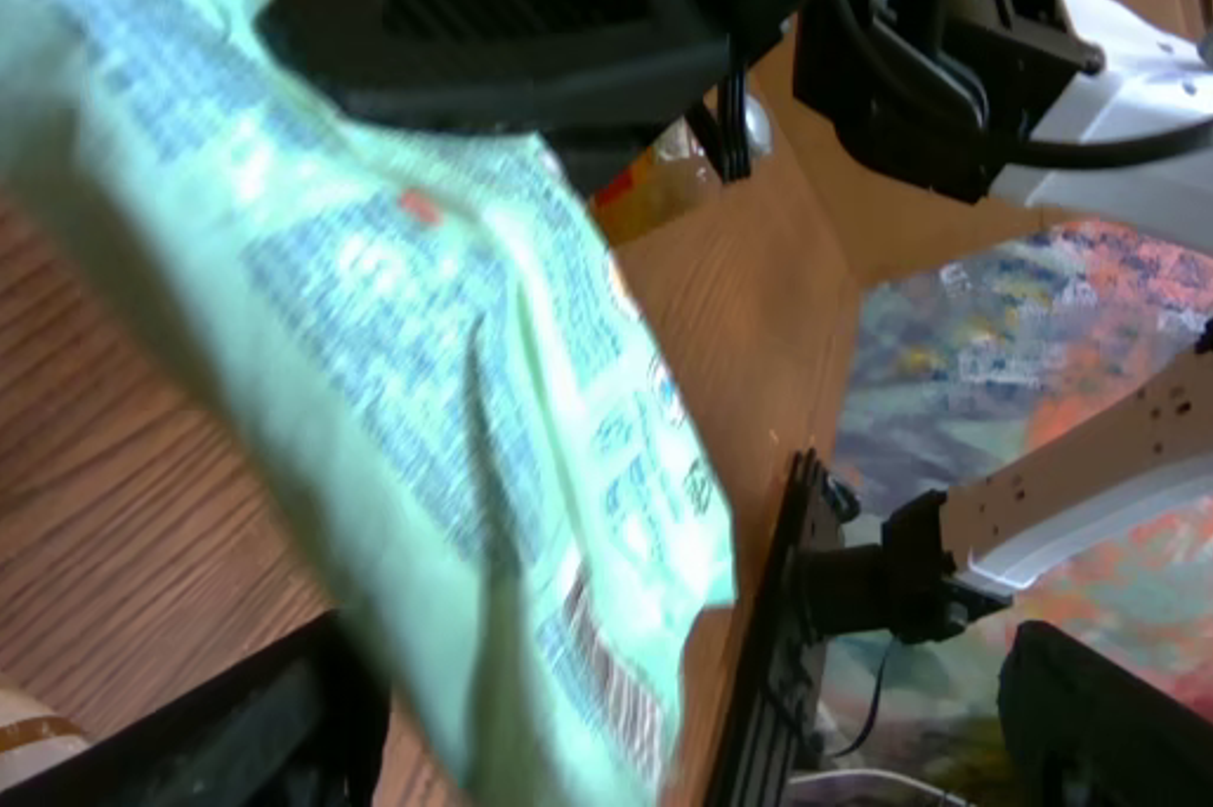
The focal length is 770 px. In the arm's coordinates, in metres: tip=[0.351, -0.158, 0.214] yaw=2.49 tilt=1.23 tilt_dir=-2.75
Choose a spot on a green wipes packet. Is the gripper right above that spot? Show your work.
Green wipes packet: at (357, 272)
Where the gripper would land: (22, 722)
Error right in the image ≈ -0.051 m, ignoring height (the point only appears right of the landing spot because of the viewpoint)
Error up in the image ≈ 0.026 m
Image right, in the arm's axes = (cos(yaw), sin(yaw)) = (cos(2.49), sin(2.49)) = (-0.795, 0.606)
Image up, in the arm's axes = (-sin(yaw), cos(yaw)) = (-0.606, -0.795)
Move = error right × image right + error up × image up = -0.051 × (-0.795, 0.606) + 0.026 × (-0.606, -0.795) = (0.025, -0.052) m
Target = tip + move = (0.351, -0.158) + (0.025, -0.052) = (0.376, -0.210) m
Distance to move = √(0.025² + (-0.052)²) = 0.058 m
Lined up (within 0.02 m)? 0.058 ≥ 0.02, so no
